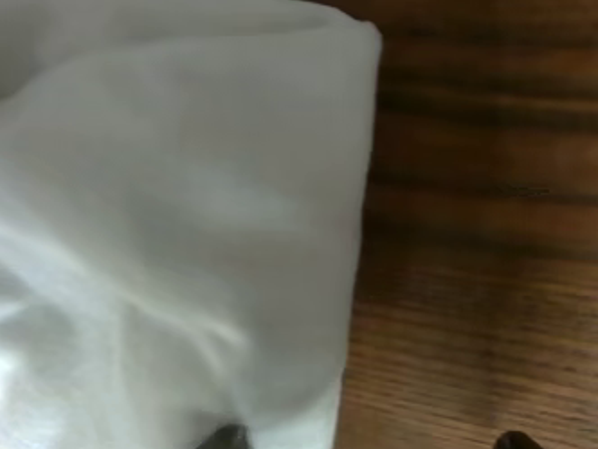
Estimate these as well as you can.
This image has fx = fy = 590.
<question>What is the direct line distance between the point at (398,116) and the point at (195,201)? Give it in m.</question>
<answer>0.032 m.</answer>
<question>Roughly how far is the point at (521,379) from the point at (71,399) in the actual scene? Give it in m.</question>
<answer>0.079 m.</answer>
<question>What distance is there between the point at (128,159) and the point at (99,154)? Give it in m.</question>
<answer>0.005 m.</answer>
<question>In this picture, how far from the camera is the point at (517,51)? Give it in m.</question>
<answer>0.076 m.</answer>
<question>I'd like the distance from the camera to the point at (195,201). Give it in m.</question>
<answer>0.087 m.</answer>
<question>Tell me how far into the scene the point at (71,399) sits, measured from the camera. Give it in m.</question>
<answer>0.107 m.</answer>
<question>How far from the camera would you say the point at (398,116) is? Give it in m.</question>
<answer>0.087 m.</answer>
